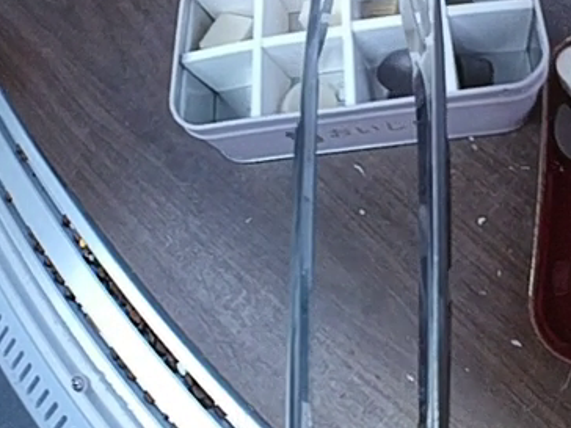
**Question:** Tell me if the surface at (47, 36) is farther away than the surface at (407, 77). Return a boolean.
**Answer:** true

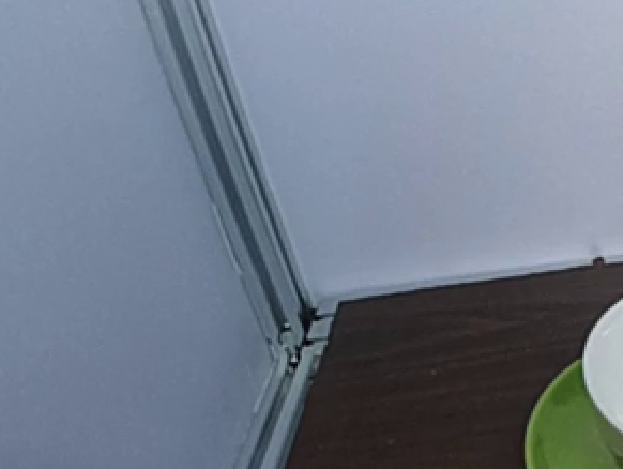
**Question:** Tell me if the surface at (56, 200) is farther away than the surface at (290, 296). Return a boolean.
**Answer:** false

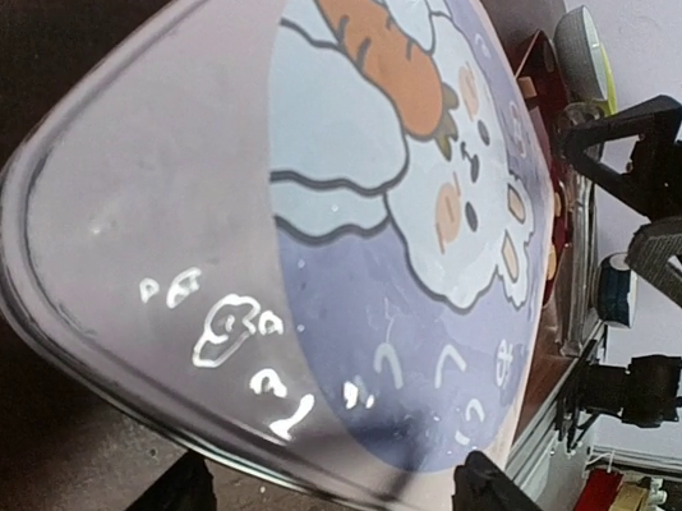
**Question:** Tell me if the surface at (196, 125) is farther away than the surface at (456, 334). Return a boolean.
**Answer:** false

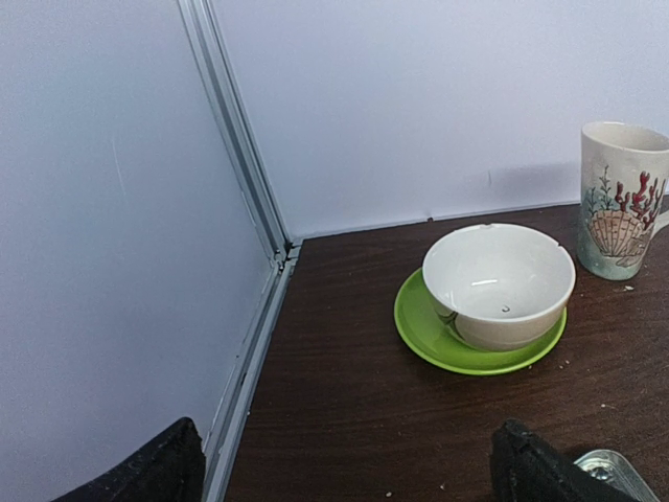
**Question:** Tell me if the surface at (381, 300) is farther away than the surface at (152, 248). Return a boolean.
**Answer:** true

